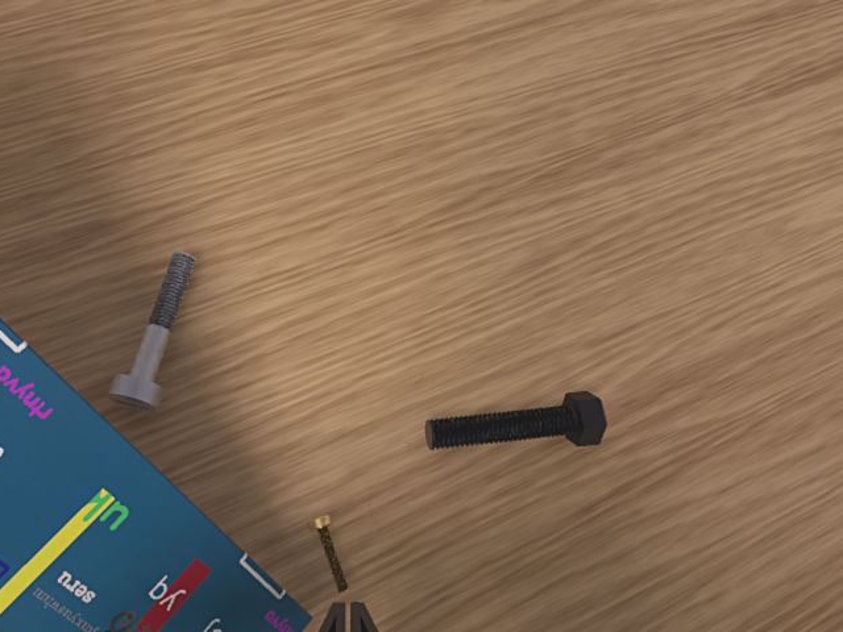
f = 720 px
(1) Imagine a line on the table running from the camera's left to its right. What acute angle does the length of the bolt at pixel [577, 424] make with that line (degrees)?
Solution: 9°
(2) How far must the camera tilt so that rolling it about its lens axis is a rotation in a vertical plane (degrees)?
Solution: 66°
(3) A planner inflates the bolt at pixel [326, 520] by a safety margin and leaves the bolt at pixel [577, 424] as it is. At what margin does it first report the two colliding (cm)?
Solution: 3.7 centimetres
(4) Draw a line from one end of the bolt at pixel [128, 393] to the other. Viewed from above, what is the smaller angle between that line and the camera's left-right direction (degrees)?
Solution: 79°
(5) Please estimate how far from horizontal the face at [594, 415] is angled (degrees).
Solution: 0°
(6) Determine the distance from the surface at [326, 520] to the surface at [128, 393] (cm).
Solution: 7.0 centimetres
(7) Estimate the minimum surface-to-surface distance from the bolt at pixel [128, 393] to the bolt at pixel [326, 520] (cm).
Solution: 5.7 centimetres
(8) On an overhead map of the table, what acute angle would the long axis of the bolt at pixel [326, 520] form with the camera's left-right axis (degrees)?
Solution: 68°
